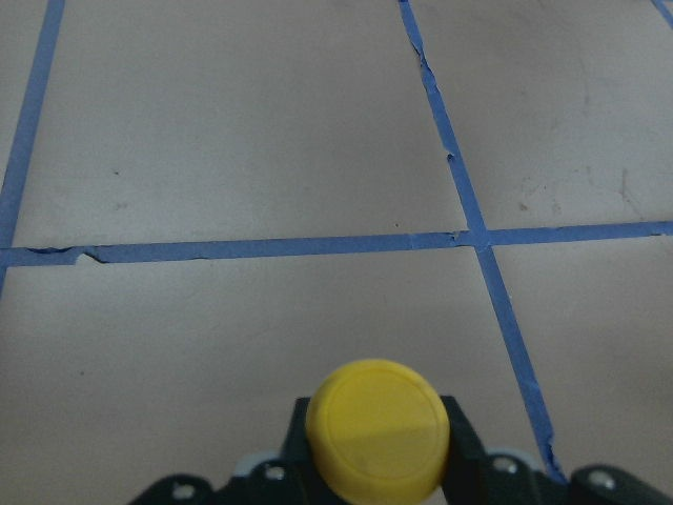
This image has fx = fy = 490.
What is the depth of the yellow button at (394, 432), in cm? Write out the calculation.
Actual size ≈ 4.0 cm
Endpoints: (306, 432), (448, 432)
Apparent size = 448 - 306 = 142 px
Depth = focal length * actual size / apparent size = 490 * 4.0 / 142 = 13.8 cm
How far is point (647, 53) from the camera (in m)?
0.387
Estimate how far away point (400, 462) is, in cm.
13.3
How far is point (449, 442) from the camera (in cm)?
13.2
